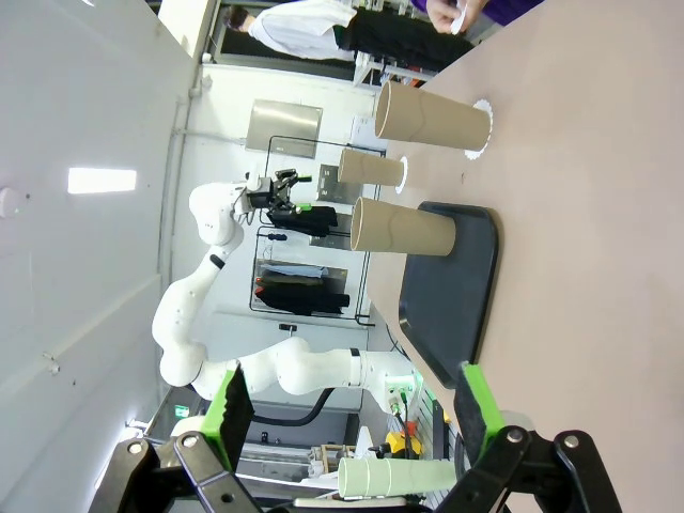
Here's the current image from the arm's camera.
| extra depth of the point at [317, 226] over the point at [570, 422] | 13 feet |
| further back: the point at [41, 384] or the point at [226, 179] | the point at [226, 179] |
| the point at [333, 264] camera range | 15 feet |
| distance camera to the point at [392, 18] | 7 feet |
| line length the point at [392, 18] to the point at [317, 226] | 8 feet |
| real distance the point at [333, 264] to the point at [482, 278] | 13 feet |
